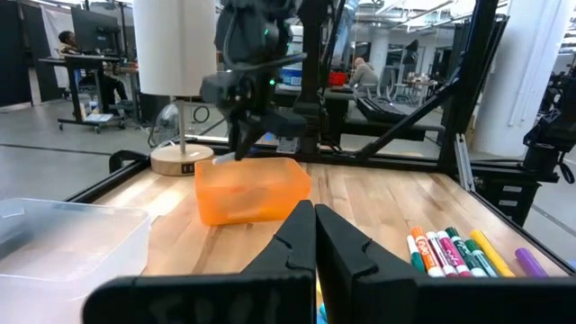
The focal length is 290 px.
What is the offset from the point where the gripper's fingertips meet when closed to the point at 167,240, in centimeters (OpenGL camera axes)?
(-16.1, -7.4, -24.8)

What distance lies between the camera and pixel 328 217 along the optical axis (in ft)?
0.297

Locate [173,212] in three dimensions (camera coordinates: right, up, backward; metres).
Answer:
(-0.171, -0.070, -0.424)

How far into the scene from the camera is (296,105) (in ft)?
2.190

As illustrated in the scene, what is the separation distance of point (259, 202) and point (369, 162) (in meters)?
0.342

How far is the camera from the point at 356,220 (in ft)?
1.464

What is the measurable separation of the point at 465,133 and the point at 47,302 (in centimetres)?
75.9

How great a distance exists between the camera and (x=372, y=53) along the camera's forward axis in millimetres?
3899

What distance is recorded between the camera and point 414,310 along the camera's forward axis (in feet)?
0.129

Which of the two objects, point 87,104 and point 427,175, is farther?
point 87,104

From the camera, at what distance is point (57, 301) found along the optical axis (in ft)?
0.804

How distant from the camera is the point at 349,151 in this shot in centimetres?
69.4

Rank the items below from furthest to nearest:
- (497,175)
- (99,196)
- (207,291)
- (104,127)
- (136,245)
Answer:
(104,127), (497,175), (99,196), (136,245), (207,291)

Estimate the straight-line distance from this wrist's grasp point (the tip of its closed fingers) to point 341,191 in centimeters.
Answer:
43.9

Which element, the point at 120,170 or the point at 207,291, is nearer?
the point at 207,291

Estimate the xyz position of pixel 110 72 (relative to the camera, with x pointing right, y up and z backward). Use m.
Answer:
(-1.994, 1.024, -3.192)

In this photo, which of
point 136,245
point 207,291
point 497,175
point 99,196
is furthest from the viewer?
point 497,175

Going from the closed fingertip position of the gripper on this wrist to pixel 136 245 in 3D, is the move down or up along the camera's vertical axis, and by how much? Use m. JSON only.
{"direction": "down", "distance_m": 0.064}

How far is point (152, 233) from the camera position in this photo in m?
0.372

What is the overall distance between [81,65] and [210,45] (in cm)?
320.7

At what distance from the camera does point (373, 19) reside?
3769mm

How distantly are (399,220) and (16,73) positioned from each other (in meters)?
4.633

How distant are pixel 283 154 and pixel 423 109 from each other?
1.095 feet

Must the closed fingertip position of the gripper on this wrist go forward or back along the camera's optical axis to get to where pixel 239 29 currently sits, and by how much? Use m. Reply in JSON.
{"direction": "forward", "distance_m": 0.246}

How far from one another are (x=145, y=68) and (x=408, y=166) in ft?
1.874

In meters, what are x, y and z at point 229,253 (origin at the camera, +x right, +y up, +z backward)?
(-0.071, -0.103, -0.340)

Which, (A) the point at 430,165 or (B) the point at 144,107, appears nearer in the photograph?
(A) the point at 430,165
